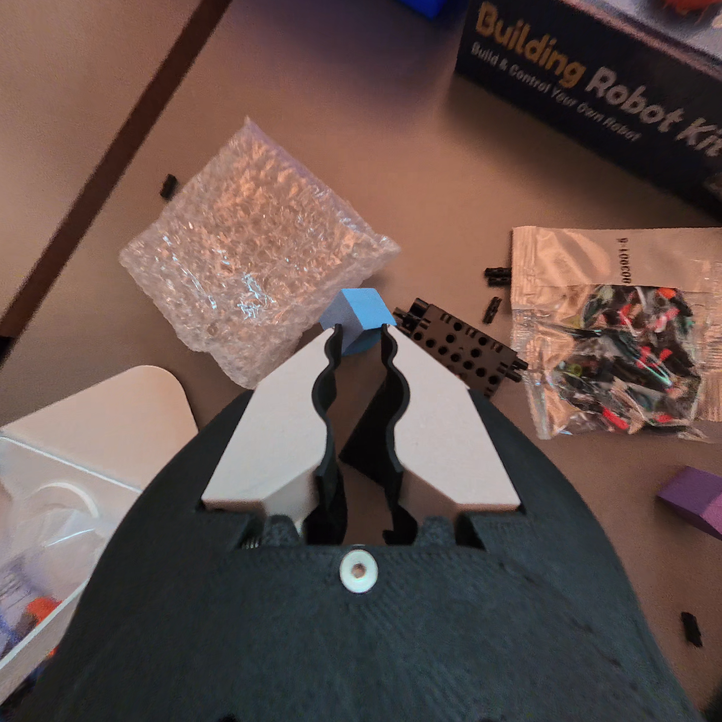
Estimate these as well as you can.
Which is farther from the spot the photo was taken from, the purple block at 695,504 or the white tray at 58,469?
The white tray
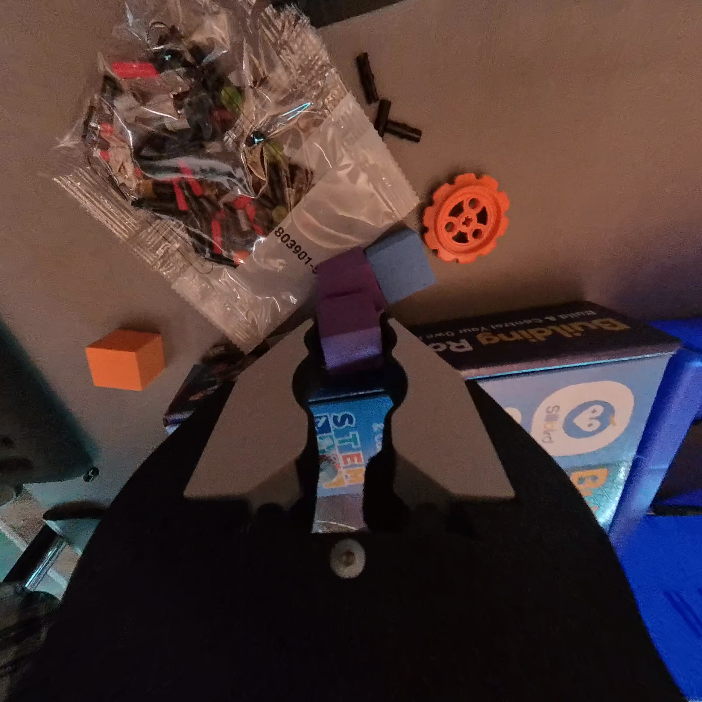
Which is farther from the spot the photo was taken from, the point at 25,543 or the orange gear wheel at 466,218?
The point at 25,543
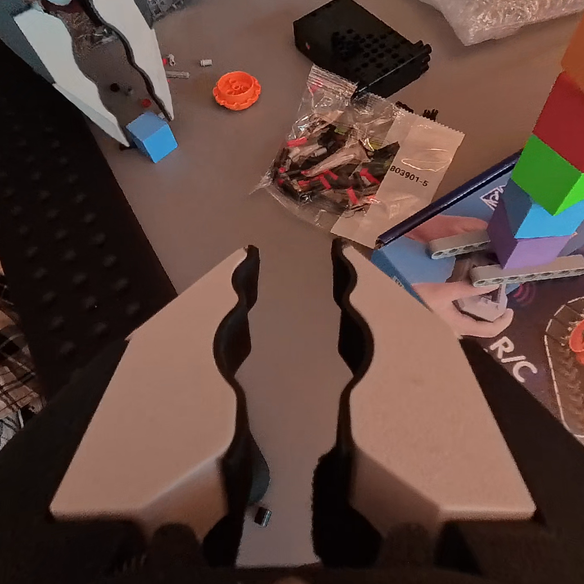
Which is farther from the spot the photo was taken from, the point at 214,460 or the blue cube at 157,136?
The blue cube at 157,136
